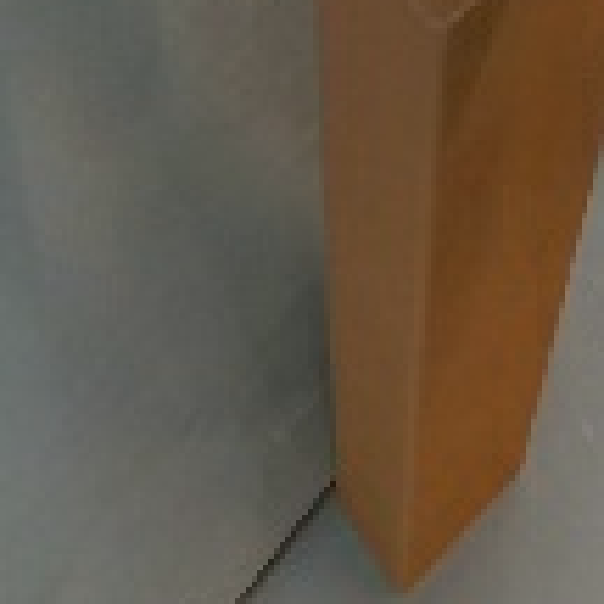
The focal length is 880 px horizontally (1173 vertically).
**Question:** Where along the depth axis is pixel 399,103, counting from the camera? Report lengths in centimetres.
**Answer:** approx. 12.3 centimetres

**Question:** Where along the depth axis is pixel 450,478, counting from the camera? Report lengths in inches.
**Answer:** approx. 8.1 inches

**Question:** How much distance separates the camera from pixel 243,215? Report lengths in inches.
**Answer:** approx. 8.7 inches

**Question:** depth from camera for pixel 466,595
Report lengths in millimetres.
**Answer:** approx. 230 millimetres

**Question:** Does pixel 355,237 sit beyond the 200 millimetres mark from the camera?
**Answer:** nope

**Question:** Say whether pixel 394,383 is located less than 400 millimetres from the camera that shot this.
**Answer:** yep

